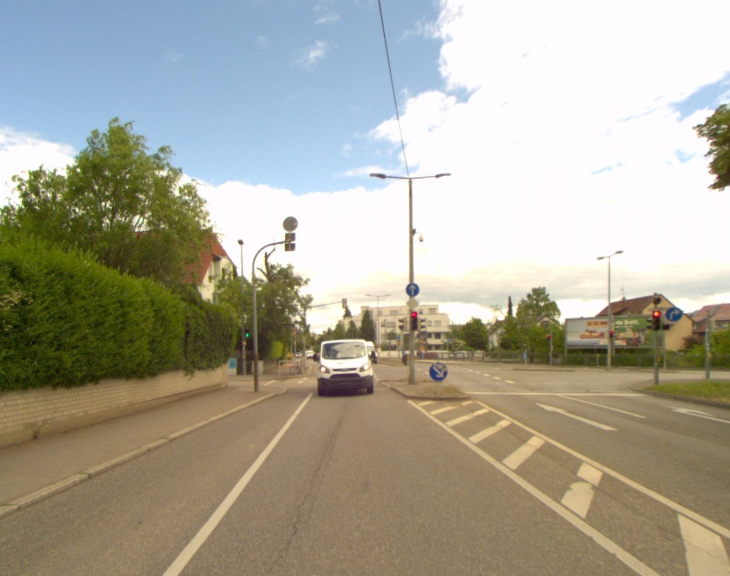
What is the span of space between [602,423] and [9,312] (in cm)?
1056

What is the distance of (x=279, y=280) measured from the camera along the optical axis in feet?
100

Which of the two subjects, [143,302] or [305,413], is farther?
[305,413]

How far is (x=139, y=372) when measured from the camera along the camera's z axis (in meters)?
11.4

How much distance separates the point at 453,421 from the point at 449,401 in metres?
3.62

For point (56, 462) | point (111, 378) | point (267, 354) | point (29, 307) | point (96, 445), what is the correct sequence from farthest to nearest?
point (267, 354), point (111, 378), point (96, 445), point (29, 307), point (56, 462)

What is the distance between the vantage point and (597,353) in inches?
1769

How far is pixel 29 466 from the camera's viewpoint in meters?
6.64

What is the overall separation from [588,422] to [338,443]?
510 centimetres

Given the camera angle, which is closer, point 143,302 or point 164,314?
point 143,302

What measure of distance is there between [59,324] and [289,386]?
15.1m

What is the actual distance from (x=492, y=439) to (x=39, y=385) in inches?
299

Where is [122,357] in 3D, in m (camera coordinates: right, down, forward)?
(-5.23, 1.48, 10.23)

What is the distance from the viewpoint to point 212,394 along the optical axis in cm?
1769

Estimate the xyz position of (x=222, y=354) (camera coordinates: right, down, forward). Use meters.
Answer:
(-5.66, 2.65, 18.93)

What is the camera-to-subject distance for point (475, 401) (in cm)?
1339

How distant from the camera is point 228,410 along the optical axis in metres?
13.3

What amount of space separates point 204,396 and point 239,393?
5.78 feet

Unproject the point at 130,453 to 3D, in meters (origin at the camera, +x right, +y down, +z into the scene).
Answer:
(-3.90, 2.74, 7.70)

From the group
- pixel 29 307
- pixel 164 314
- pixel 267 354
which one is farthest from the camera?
pixel 267 354

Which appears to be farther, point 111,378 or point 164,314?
point 164,314

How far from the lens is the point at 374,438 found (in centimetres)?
809

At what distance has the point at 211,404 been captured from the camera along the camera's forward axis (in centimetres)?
1457
